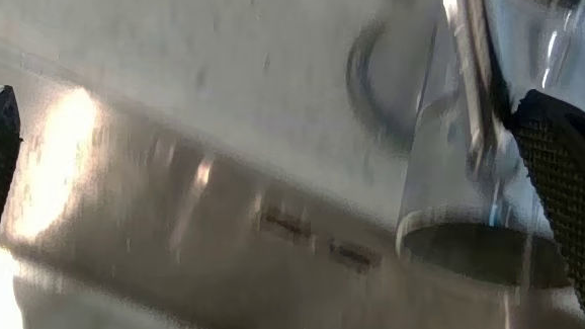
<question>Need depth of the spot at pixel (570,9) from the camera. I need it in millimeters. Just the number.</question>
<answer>171</answer>
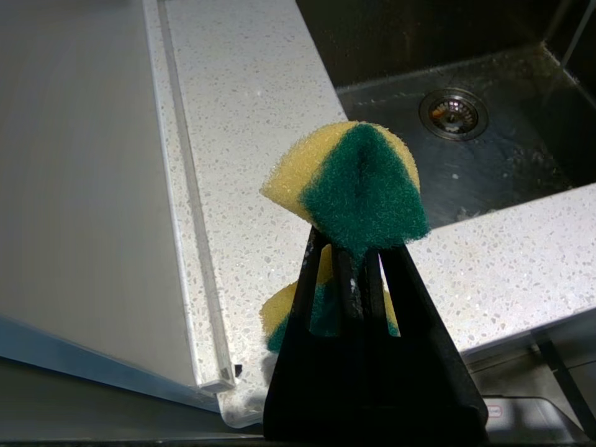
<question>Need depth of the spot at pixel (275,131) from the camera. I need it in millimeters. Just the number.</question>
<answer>392</answer>
